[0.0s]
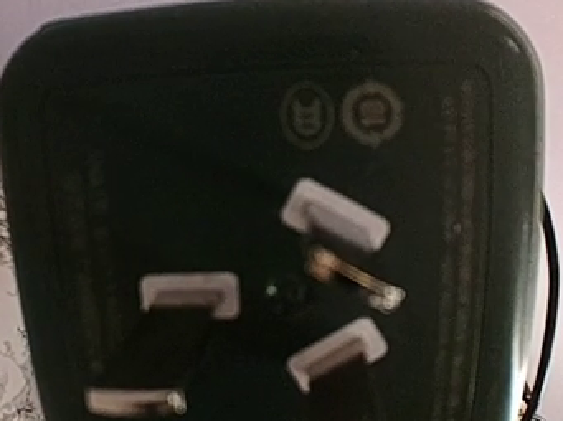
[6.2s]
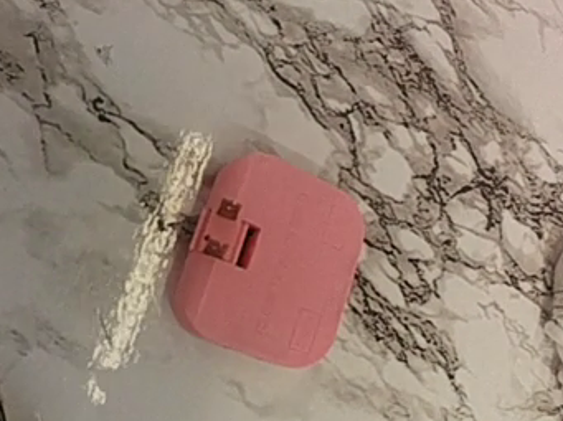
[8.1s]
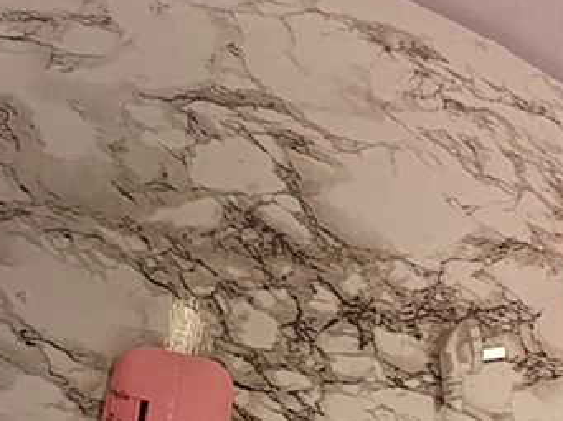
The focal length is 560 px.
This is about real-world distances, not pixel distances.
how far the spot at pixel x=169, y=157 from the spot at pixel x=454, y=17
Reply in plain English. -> The spot at pixel x=169, y=157 and the spot at pixel x=454, y=17 sit about 0.346 m from each other.
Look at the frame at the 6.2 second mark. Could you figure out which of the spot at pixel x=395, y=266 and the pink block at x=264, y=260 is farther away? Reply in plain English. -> Given the spot at pixel x=395, y=266 and the pink block at x=264, y=260, the farther one from the lens is the spot at pixel x=395, y=266.
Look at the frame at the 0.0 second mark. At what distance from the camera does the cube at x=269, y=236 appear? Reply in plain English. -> Along the camera's viewing axis, the cube at x=269, y=236 is 0.053 m out.
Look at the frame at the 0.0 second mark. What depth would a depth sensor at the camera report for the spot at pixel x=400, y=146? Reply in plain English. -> Measured from the camera, the spot at pixel x=400, y=146 is 0.052 m away.
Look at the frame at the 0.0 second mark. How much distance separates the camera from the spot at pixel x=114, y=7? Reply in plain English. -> The camera is separated from the spot at pixel x=114, y=7 by 0.613 m.
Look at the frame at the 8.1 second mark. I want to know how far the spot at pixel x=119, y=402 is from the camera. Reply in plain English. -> Seen from the camera, the spot at pixel x=119, y=402 lies at a depth of 0.231 m.
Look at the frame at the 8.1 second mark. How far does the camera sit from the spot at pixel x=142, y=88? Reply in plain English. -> The camera is separated from the spot at pixel x=142, y=88 by 0.330 m.
